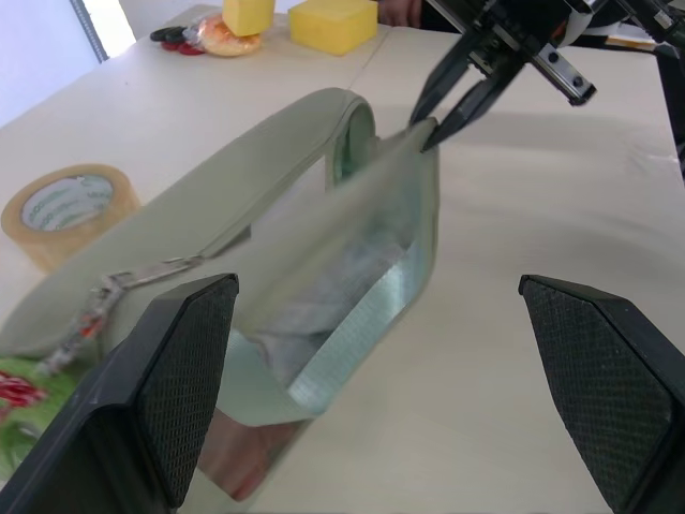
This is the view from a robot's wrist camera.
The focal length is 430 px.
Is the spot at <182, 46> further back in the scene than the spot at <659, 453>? yes
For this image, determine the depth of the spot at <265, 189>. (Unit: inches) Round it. The spot at <265, 189> sits 9 inches from the camera.
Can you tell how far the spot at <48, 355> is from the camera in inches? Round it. The scene depth at the spot at <48, 355> is 6 inches.
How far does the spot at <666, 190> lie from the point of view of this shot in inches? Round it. From where the picture was taken, the spot at <666, 190> is about 16 inches away.
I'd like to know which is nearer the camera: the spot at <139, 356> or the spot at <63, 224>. Of the spot at <139, 356> and the spot at <63, 224>, the camera is closer to the spot at <139, 356>.
